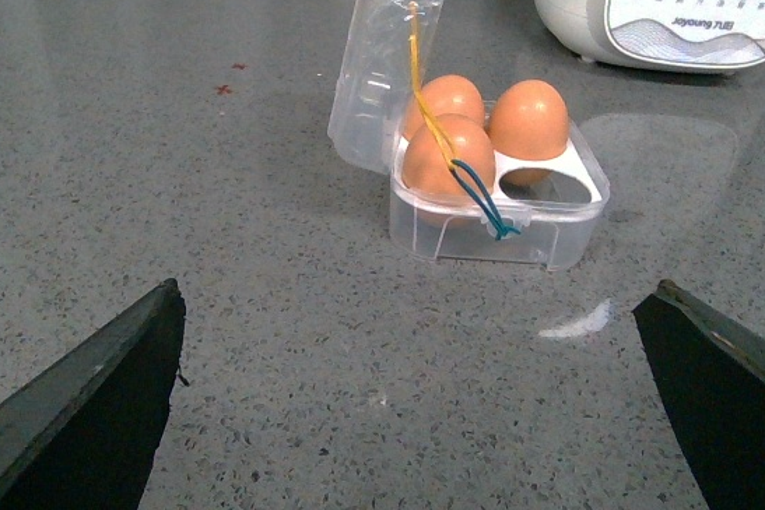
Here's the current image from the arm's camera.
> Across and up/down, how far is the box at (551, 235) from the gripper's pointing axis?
You'd move 7.3cm right and 7.0cm down.
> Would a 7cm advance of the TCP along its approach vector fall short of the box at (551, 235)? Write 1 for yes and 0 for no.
1
